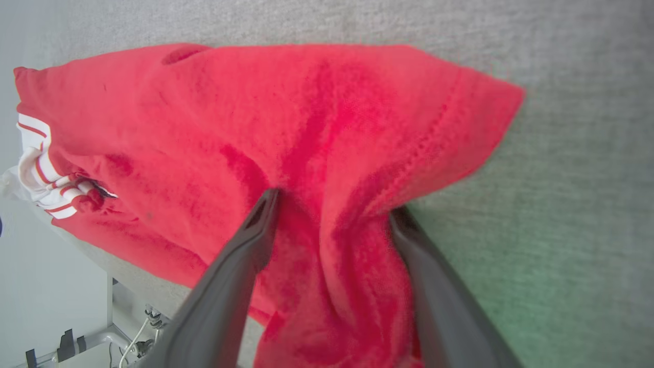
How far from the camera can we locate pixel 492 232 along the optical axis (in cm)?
7.4

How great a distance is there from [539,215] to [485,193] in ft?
0.048

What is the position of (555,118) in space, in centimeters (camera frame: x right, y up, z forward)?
(5.9, 1.6, 6.2)

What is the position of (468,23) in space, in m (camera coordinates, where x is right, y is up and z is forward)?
(0.040, 0.044, 0.068)

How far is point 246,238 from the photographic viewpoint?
0.079 m

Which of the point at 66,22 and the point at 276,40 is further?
the point at 66,22

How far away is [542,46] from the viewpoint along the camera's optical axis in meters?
0.061

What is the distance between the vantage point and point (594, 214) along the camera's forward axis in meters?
0.060

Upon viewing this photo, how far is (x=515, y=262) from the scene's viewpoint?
7.2 cm

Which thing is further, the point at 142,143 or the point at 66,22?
the point at 66,22

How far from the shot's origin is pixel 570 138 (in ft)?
0.200

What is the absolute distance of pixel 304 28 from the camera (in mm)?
91

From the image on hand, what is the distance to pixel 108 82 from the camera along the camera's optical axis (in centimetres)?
14.7

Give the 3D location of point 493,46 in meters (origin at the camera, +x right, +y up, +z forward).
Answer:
(0.046, 0.037, 0.066)

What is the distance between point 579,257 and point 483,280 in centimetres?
2.5

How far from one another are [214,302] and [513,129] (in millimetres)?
90

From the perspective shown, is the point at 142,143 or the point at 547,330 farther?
the point at 142,143

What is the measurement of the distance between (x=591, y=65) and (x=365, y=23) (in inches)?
2.43

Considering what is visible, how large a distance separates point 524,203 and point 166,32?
6.80 inches

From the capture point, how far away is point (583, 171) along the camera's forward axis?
0.199ft

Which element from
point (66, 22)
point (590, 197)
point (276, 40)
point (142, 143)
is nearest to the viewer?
point (590, 197)

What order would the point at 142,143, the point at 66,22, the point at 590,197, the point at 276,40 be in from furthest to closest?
the point at 66,22 > the point at 142,143 > the point at 276,40 > the point at 590,197
